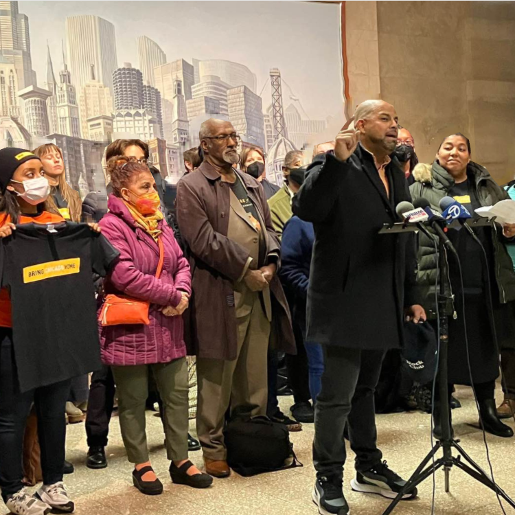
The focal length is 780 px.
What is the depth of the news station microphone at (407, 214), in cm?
288.7
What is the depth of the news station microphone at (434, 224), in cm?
287.7
